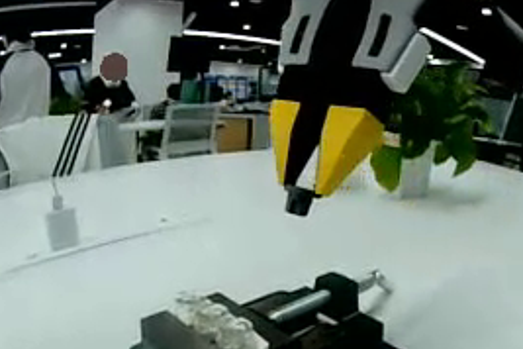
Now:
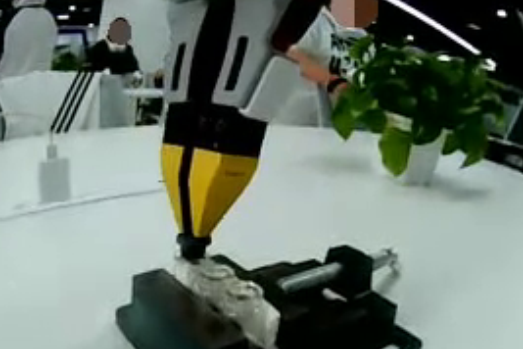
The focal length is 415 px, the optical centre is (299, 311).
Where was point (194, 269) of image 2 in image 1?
[194, 309]
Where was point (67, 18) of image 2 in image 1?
[59, 56]
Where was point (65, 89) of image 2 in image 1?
[64, 132]
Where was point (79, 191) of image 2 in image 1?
[87, 235]
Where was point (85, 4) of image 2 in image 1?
[75, 41]
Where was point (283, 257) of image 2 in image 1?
[278, 287]
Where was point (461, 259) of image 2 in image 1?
[453, 270]
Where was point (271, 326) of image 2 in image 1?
out of view
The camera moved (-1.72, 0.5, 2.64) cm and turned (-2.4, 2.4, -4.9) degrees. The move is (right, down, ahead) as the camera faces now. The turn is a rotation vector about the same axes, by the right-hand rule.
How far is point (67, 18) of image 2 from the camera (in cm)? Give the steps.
In image 1: (59, 56)
Lens distortion: too large to triangulate
Depth by eye ≈ 399.3 cm
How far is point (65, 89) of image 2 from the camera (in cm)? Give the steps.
In image 1: (64, 132)
Lens distortion: too large to triangulate
Depth by eye ≈ 87.3 cm
